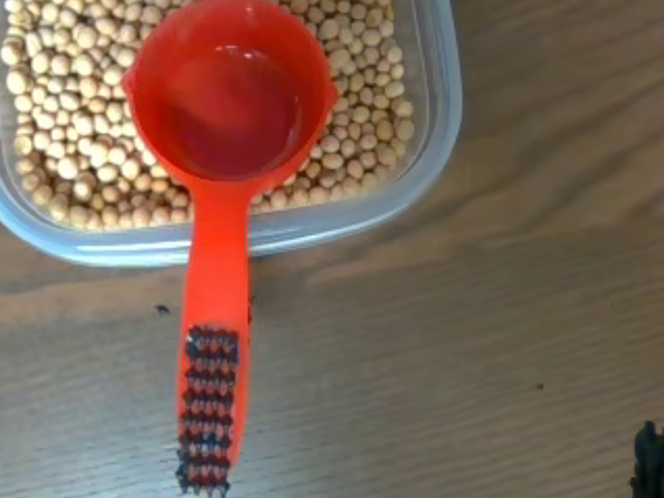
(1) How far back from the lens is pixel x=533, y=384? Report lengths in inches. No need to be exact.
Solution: Around 12 in
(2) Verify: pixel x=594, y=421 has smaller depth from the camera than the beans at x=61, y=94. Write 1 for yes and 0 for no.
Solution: 0
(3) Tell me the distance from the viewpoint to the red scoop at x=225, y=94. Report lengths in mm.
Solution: Around 225 mm
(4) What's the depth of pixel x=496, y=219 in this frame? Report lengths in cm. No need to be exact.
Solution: Around 30 cm
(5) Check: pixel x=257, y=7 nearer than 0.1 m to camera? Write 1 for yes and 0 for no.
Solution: 0
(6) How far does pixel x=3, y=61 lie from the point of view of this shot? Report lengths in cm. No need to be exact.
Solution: Around 22 cm
